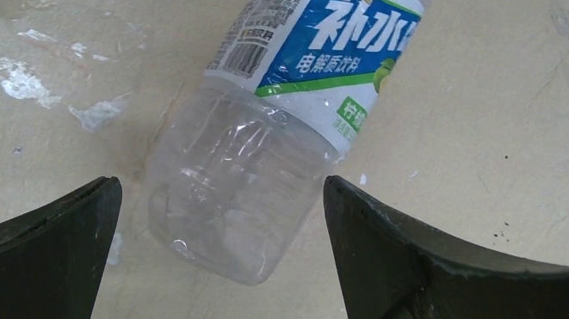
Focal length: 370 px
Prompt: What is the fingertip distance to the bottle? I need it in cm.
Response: 7.6 cm.

